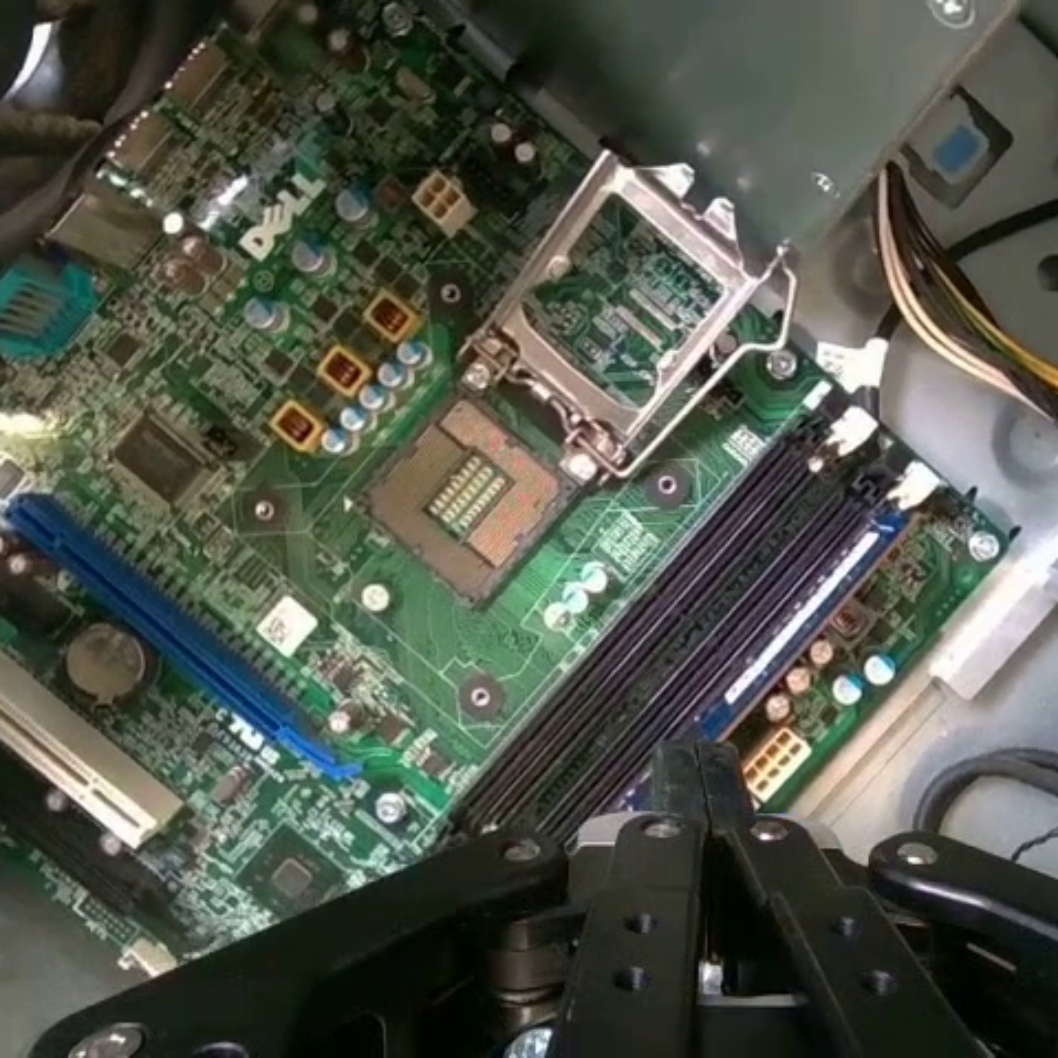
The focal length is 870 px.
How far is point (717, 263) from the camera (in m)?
0.202
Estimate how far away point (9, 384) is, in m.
0.224
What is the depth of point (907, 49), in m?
0.110
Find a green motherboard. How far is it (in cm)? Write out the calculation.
Pixel: (258, 413)
Endpoints: (85, 326), (534, 710)
Span in the image = √((534 − 85)² + (710 − 326)²) = 591 px
Real span ≈ 15.4 cm
Distance from the camera = focal length × real span / span in the image = 870 × 15.4 / 591 = 22.7 cm
